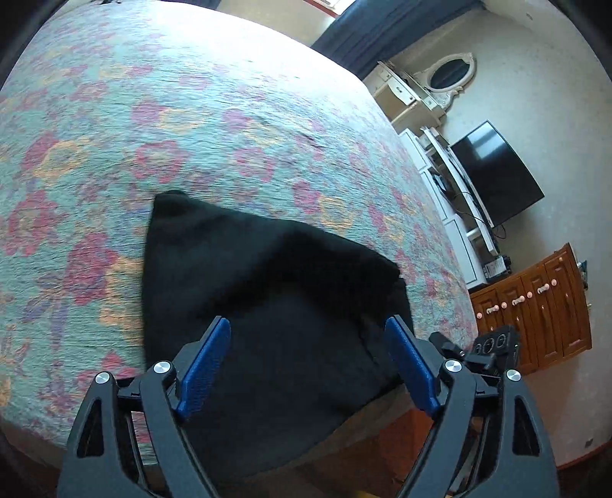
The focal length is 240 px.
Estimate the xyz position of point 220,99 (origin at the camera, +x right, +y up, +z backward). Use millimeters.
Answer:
(-152, 275, -322)

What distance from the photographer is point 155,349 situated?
0.450ft

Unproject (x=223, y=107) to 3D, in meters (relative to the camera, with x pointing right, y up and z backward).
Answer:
(-0.141, 0.248, -0.316)

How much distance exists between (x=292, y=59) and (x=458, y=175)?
4.541ft

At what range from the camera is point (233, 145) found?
292 millimetres

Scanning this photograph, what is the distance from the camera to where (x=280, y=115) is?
40.3 centimetres

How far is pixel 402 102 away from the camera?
5.698 feet

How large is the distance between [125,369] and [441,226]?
86.5cm

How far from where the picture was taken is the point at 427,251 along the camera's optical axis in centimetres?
53.0

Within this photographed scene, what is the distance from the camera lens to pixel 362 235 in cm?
38.1

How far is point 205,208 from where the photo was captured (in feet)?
0.665

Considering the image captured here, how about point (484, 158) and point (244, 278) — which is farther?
point (484, 158)

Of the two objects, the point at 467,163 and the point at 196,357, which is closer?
the point at 196,357

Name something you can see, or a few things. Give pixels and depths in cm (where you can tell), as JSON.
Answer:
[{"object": "black pants", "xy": [267, 299], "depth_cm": 20.9}, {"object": "television", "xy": [493, 172], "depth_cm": 124.0}, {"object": "bed", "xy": [160, 114], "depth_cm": 23.6}, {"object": "wooden cabinet", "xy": [542, 306]}]

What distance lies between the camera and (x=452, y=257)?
65.6cm

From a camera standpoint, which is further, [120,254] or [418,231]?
[418,231]

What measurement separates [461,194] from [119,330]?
1.785 m

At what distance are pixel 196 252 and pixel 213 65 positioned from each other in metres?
0.467
